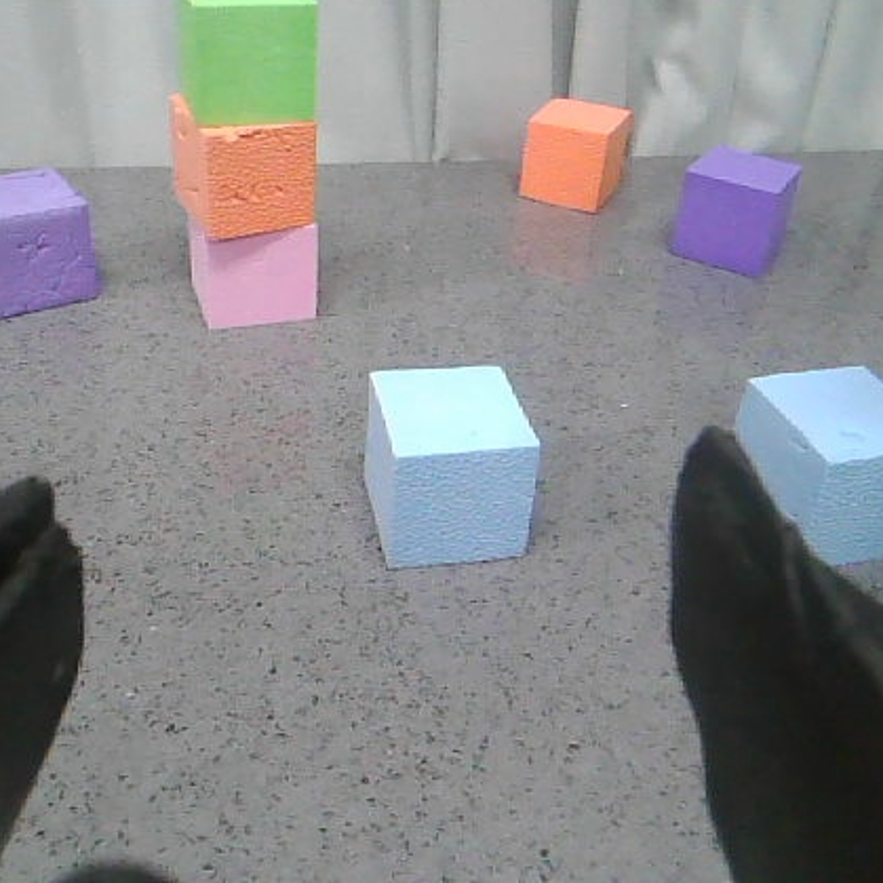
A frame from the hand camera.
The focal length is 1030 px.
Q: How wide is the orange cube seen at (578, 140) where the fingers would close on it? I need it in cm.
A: 7.2 cm
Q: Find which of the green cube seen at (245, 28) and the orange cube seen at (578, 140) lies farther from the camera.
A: the orange cube
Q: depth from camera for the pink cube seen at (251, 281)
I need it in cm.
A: 56.9 cm
